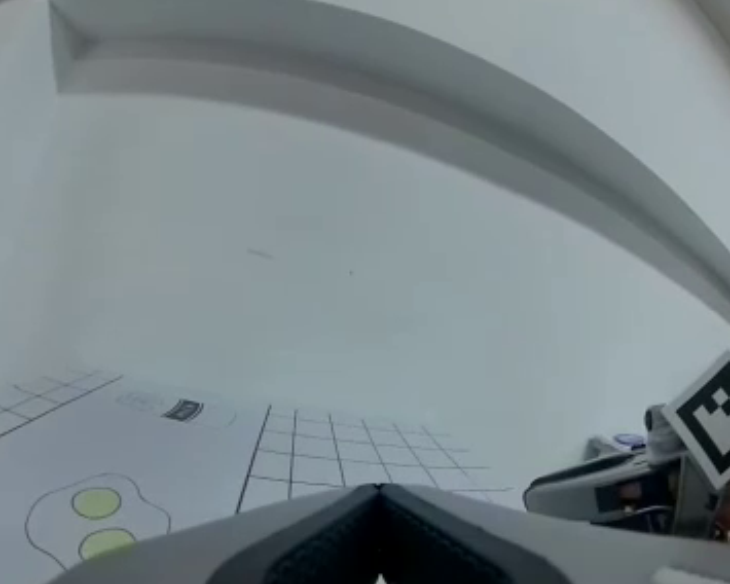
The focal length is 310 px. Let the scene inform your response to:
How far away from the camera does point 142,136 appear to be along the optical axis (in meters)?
0.535

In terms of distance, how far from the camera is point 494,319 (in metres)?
0.663

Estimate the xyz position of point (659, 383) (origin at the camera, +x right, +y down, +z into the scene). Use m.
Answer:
(1.034, 0.287, 0.794)

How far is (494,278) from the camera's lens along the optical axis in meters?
0.663

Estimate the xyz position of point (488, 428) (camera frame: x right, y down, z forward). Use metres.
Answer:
(0.296, 0.324, 0.660)

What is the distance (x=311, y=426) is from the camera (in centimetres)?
50.2

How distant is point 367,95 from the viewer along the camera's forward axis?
0.615m

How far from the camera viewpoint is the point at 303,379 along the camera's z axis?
58.6 centimetres

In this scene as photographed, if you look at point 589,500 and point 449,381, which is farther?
point 449,381

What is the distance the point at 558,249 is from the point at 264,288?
0.687 m

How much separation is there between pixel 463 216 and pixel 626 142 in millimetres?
438

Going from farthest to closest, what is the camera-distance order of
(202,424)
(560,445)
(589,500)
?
1. (560,445)
2. (202,424)
3. (589,500)

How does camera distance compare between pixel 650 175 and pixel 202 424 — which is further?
pixel 650 175

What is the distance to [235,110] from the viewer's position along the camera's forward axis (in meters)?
0.569

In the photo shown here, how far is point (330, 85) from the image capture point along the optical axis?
0.602 metres

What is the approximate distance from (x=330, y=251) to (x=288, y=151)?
21.5cm

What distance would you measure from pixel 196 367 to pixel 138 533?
0.396m

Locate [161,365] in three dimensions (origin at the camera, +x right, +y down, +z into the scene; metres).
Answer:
(-0.397, 0.130, 0.536)

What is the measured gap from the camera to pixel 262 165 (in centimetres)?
57.9

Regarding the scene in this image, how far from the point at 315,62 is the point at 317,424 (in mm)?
726

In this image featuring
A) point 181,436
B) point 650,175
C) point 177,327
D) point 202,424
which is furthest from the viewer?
point 650,175

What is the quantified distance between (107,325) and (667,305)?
1560mm

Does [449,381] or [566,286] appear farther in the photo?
[566,286]
